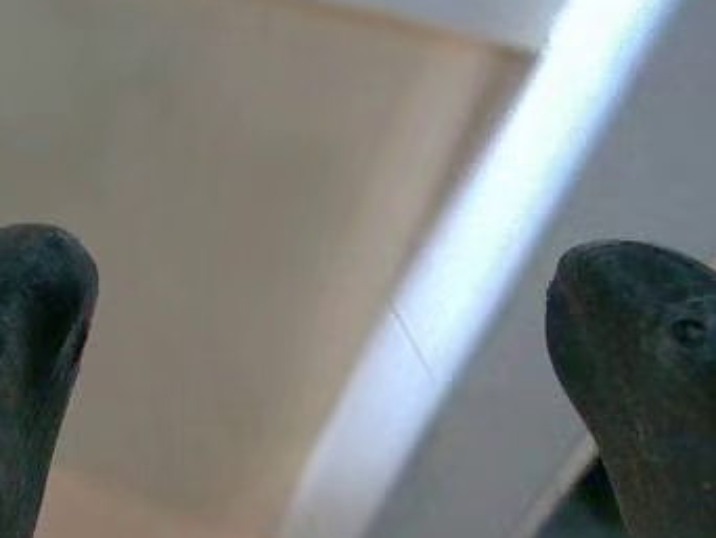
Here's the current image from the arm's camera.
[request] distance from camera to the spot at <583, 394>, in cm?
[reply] Estimated at 10.0 cm.
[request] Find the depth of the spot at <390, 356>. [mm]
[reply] Approximately 506 mm.
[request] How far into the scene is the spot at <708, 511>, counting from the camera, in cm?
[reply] Looks like 7.8 cm.
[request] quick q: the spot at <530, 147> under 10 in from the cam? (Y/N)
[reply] N
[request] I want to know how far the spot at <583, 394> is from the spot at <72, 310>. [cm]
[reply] About 5.8 cm.
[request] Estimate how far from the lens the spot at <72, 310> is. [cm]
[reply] Somewhere near 9.0 cm.
